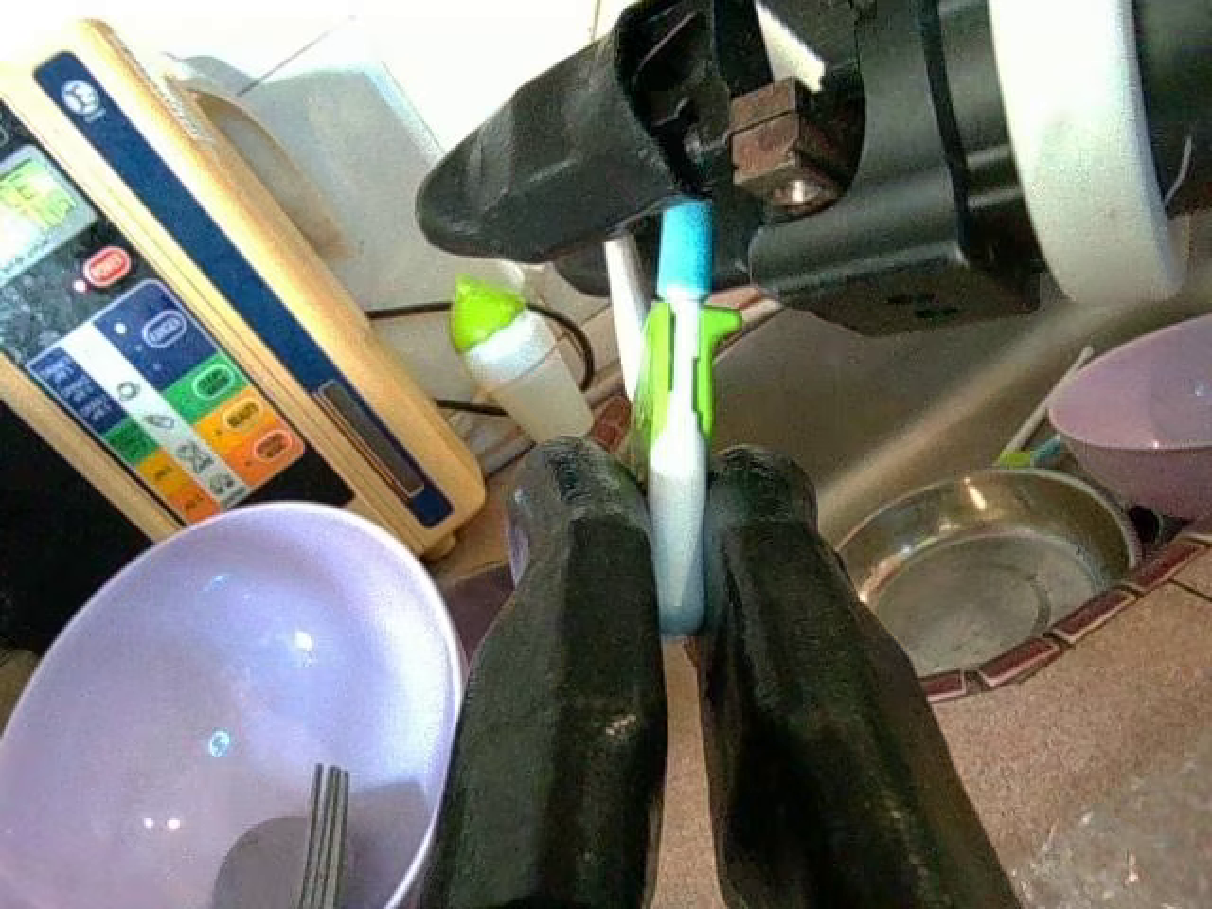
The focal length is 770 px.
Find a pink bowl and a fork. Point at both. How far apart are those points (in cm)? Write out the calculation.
Pink bowl: at (275, 642), depth ≈ 26.1 cm
Fork: at (330, 781), depth ≈ 21.8 cm
Offset in the image plane ≈ 4.5 cm
Depth offset = 26.1 − 21.8 = 4.3 cm
Distance = √(offset in the image plane² + depth offset²) = √(4.5² + 4.3²) = 6.2 cm
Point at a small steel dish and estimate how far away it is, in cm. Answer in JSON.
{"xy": [974, 563], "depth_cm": 39.3}
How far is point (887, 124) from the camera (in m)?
0.080
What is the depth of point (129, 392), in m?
0.336
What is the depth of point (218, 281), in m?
0.333
